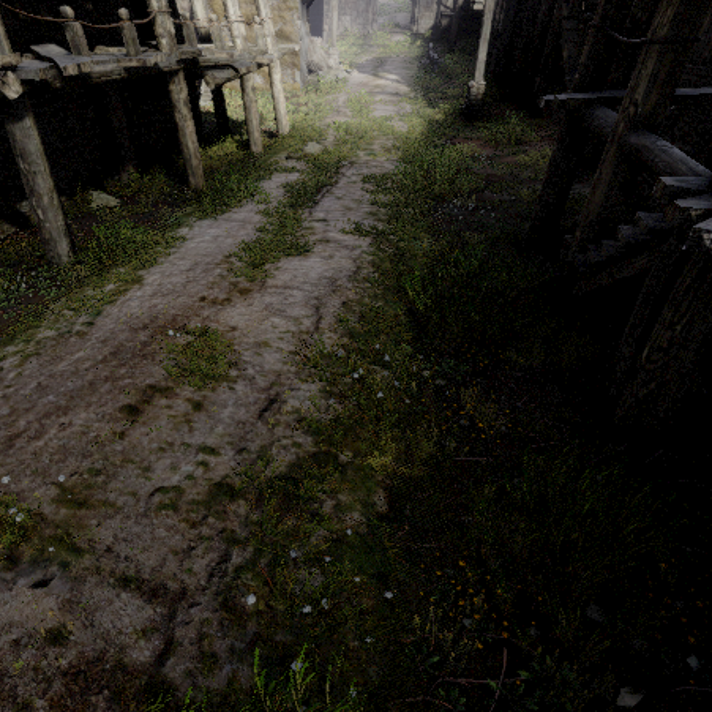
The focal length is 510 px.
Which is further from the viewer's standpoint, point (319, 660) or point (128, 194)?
point (128, 194)

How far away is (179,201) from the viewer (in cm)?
1060

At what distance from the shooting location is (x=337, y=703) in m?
2.74

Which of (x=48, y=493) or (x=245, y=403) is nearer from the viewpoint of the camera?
(x=48, y=493)

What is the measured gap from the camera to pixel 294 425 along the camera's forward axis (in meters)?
4.39

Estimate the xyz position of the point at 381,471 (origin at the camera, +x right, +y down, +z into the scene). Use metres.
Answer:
(0.18, 0.92, 4.11)

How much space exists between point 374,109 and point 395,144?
691cm

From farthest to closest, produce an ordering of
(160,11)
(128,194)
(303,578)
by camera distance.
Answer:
(128,194) → (160,11) → (303,578)

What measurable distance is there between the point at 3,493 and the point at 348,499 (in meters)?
2.60

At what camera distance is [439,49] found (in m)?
37.1

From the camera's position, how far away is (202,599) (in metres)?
3.06

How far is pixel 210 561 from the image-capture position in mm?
3284

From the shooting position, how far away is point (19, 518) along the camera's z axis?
3.45m

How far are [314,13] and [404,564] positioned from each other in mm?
50742

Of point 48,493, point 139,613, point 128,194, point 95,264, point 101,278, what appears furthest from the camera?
point 128,194

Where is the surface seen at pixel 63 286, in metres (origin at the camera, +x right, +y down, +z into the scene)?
(-4.26, -1.01, 6.94)

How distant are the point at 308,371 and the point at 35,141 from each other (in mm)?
5594

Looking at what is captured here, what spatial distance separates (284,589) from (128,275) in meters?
5.19

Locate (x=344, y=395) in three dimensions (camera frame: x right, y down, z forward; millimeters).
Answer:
(-130, 382, 4935)

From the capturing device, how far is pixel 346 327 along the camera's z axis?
601cm

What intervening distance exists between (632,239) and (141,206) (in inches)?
371

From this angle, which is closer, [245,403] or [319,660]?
[319,660]

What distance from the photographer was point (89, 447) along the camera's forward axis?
13.5 feet
